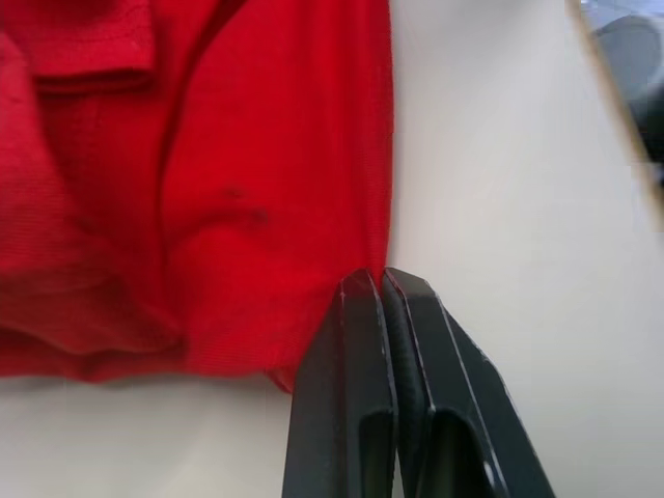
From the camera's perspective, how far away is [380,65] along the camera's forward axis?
113 mm

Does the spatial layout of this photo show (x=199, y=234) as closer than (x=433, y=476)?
No

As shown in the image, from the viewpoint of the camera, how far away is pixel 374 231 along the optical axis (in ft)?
0.33

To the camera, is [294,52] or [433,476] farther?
[294,52]

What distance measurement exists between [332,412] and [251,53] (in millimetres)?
112

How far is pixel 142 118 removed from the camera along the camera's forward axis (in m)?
0.12

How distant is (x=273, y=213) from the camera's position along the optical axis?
4.28 inches

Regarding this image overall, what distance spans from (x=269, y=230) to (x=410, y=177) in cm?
4.4

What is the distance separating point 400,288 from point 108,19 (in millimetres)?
115

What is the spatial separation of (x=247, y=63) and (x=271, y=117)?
2.1 centimetres

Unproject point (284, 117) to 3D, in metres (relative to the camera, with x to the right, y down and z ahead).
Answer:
(-0.014, -0.038, 0.120)

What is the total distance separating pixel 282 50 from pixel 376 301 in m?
0.09

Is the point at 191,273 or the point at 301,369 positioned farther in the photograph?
the point at 191,273

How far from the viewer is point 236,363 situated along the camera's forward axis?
91mm

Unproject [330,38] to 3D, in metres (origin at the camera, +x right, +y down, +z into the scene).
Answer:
(0.000, -0.064, 0.124)

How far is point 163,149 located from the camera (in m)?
0.12

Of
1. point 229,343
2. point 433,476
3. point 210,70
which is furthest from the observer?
point 210,70

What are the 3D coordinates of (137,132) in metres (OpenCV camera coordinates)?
(-0.055, -0.033, 0.115)

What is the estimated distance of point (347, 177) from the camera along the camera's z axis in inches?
4.24

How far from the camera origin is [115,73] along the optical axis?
114mm

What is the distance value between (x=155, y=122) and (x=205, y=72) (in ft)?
0.08

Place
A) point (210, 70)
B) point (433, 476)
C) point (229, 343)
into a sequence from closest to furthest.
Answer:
point (433, 476), point (229, 343), point (210, 70)

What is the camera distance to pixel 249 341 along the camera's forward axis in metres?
0.09
